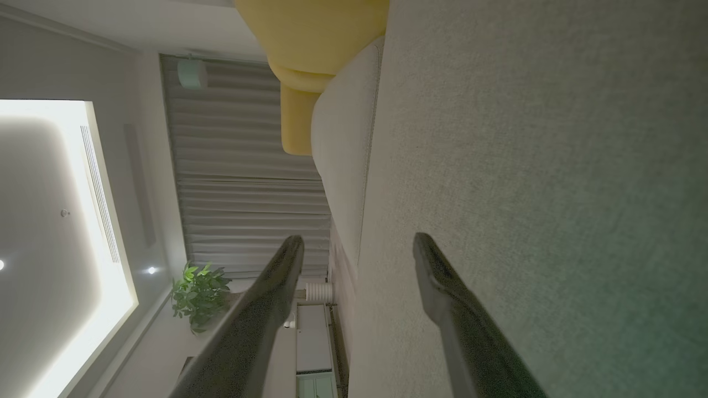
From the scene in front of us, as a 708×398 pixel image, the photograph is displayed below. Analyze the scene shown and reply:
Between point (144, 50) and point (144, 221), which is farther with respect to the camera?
point (144, 221)

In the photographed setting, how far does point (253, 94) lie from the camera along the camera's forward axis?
330.9 centimetres

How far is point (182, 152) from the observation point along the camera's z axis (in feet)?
11.21

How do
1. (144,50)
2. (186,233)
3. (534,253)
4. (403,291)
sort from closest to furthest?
(534,253)
(403,291)
(144,50)
(186,233)

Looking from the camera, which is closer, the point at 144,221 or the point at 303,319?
the point at 303,319

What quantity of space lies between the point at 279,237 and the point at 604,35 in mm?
4132

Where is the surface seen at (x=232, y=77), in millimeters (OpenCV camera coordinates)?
(-1448, -1719, 3203)

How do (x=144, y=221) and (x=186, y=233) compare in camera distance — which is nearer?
(x=144, y=221)

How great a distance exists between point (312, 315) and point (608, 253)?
10.672ft

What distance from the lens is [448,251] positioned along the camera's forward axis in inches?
6.86

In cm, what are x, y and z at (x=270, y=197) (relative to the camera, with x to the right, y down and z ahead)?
(-116.9, -34.3, 380.9)

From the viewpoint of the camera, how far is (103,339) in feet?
8.18

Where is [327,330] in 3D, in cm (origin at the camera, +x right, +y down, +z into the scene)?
(-28.6, 116.5, 290.6)

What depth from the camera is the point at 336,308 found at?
3358mm

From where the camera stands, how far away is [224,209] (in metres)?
3.77

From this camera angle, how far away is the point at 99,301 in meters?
2.54

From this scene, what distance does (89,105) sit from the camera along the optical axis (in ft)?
7.71

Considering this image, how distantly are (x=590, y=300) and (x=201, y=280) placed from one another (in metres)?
3.78

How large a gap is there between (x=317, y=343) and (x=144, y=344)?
1.93 meters

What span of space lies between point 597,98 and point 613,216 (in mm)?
42

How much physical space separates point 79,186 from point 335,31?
9.471ft

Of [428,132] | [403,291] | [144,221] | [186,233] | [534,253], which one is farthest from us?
[186,233]

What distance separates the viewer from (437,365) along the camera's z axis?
186mm
